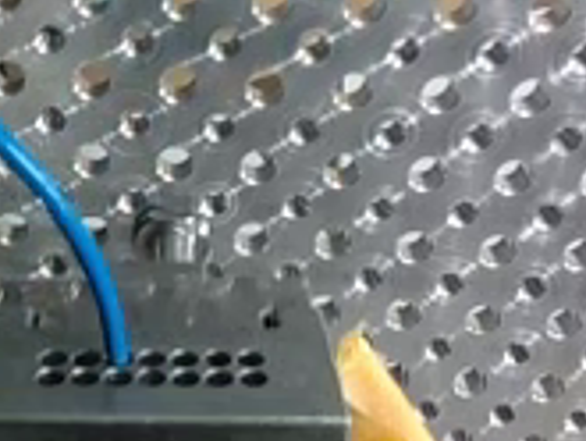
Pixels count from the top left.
Query: Is the grey connector at (154, 389) more than 20 cm from where the picture was taken?
A) No
B) Yes
Result: A
Query: What depth would a depth sensor at the camera report for the point at (225, 424)?
A) 19.8 cm
B) 52.5 cm
C) 32.2 cm
D) 12.1 cm
Result: D
Query: Range to the point at (534, 179)?
A) 53.8 cm
B) 26.8 cm
Result: B
